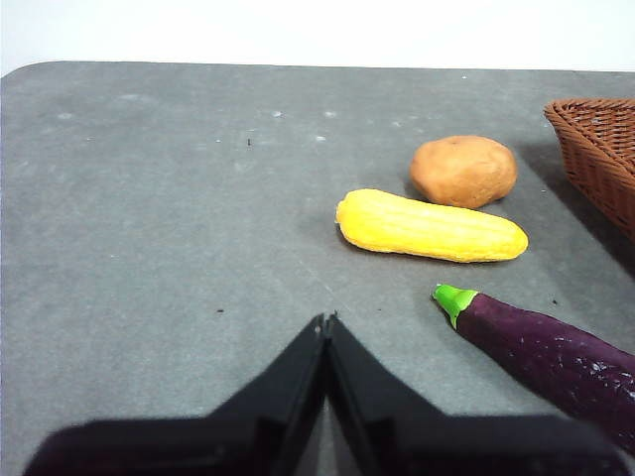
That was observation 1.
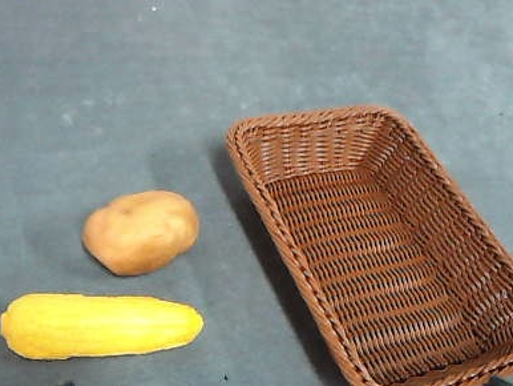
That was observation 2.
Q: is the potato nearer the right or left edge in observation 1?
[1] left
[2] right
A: 2
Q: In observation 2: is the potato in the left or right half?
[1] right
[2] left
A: 2
